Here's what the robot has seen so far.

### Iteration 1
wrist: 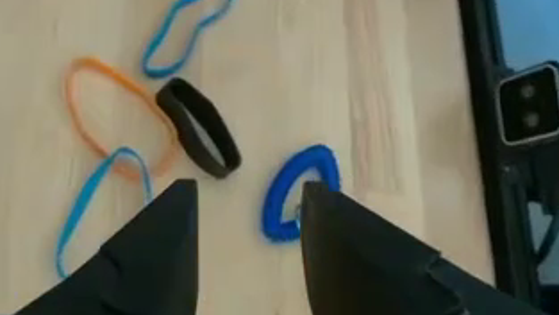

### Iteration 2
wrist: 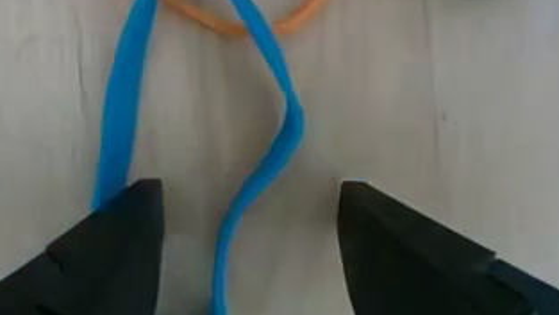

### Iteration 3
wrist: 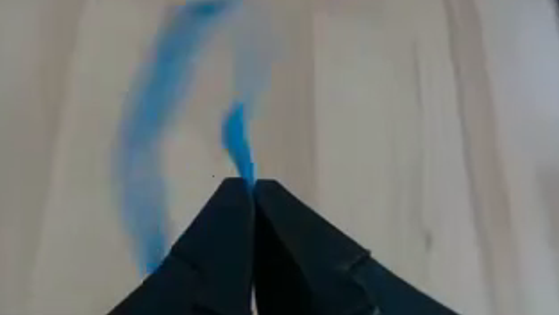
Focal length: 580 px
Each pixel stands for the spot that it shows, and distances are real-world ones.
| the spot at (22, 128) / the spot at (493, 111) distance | 11.4 inches |
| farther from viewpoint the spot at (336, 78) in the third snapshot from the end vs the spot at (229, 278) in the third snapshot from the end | The spot at (336, 78) in the third snapshot from the end |
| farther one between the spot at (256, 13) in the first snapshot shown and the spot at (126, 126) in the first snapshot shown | The spot at (256, 13) in the first snapshot shown |
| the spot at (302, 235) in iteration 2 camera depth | 4.4 inches |
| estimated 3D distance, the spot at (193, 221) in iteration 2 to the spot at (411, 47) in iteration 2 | 2.0 inches |
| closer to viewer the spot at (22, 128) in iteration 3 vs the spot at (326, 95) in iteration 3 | The spot at (22, 128) in iteration 3 |
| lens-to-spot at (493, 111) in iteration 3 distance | 15.4 inches |
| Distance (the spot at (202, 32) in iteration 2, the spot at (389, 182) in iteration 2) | 1.7 inches |
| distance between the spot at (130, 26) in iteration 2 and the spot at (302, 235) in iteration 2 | 2.0 inches |
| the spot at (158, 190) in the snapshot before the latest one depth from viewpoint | 3.9 inches |
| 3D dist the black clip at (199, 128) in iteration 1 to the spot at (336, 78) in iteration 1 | 3.9 inches |
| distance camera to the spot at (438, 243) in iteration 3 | 13.6 inches |
